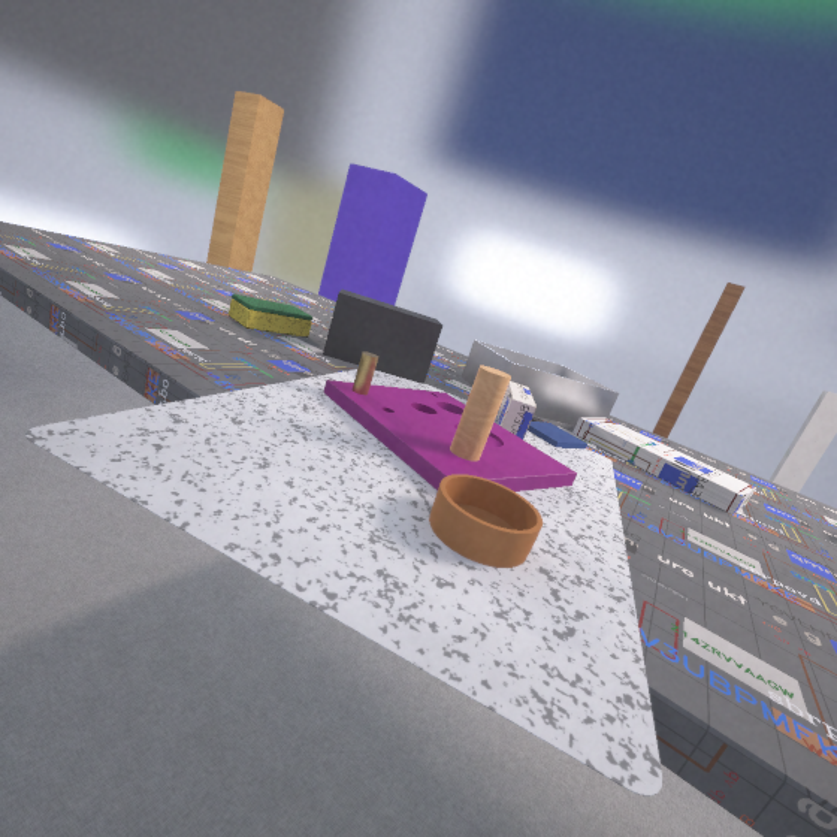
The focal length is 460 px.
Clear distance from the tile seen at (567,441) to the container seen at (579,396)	1.7 inches
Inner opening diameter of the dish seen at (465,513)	2.2 inches
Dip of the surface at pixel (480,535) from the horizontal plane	89°
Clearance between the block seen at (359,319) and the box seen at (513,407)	3.9 inches
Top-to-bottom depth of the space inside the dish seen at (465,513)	0.8 inches
